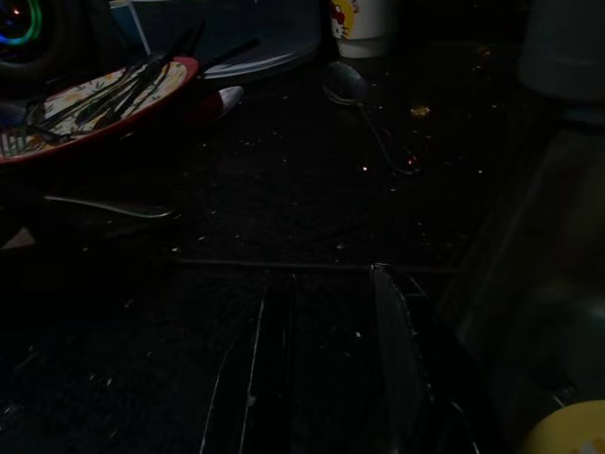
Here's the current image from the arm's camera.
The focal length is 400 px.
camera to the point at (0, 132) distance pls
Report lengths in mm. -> approximately 368 mm
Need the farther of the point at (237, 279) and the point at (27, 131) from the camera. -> the point at (27, 131)
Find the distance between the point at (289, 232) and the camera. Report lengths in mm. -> approximately 231 mm
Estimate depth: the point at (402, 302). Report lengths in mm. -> approximately 86 mm
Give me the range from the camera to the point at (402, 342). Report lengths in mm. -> approximately 80 mm
